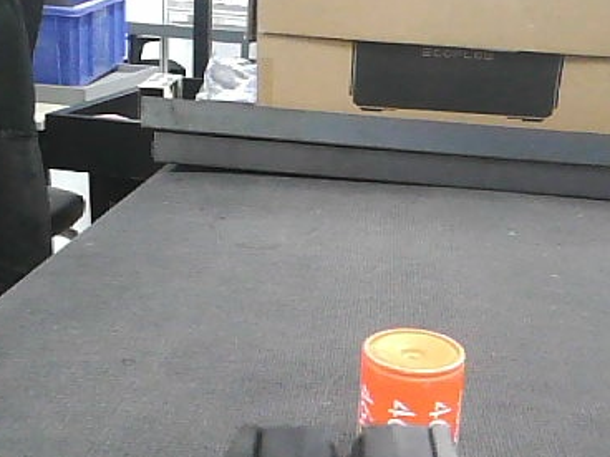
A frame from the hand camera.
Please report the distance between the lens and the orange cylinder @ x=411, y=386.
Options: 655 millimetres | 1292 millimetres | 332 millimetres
332 millimetres
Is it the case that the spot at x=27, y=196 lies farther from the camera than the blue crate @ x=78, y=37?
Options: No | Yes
No
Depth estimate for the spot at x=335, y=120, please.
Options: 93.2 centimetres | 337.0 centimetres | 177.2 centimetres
93.2 centimetres
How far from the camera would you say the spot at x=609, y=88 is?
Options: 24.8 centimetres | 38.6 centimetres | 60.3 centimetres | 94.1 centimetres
94.1 centimetres
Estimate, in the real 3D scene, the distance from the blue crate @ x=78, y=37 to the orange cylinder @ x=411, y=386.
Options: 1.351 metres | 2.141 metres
1.351 metres
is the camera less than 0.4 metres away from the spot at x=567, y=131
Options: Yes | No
No
